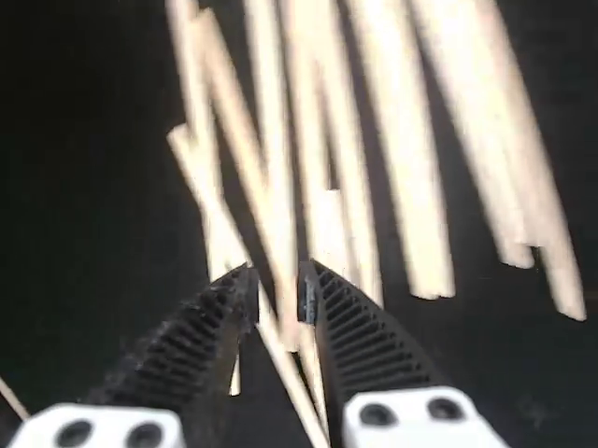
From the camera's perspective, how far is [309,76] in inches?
5.81

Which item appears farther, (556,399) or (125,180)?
(556,399)

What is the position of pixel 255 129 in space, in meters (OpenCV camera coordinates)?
(-0.013, -0.031, 0.150)

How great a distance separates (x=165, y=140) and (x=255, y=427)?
122mm

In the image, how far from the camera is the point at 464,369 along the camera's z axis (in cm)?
17.8

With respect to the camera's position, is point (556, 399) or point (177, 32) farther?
point (556, 399)

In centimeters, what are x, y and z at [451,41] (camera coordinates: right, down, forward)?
(5.5, -6.2, 14.9)

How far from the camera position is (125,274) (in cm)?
15.7

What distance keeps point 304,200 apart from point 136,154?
61mm

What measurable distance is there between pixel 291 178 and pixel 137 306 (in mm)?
75

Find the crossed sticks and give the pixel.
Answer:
(284,224)

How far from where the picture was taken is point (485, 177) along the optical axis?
16.0 cm

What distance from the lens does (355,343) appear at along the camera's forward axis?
9.8 cm

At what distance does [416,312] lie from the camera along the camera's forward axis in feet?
0.56

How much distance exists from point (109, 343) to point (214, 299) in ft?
0.24

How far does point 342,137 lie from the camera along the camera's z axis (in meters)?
0.15

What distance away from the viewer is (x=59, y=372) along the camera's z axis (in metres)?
0.17
